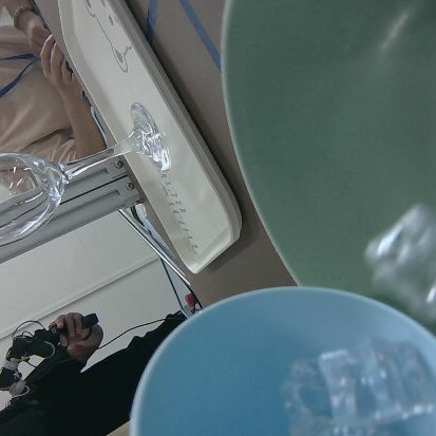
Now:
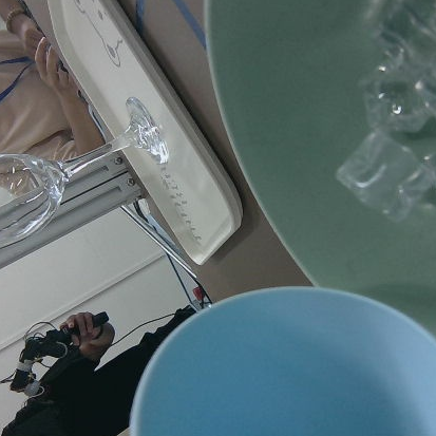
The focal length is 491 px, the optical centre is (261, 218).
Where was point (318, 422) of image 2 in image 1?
out of view
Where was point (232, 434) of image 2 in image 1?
out of view
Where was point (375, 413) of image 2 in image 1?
out of view
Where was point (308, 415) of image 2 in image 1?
out of view
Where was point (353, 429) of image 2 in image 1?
out of view
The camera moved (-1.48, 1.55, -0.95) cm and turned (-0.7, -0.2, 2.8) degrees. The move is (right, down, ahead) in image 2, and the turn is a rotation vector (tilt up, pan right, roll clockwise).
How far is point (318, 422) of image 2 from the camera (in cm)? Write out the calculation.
Match in image 1: out of view, so can't triangulate
Depth ~ 16.6 cm
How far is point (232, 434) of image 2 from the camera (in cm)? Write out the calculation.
Match in image 1: out of view, so can't triangulate
Depth ~ 15.7 cm
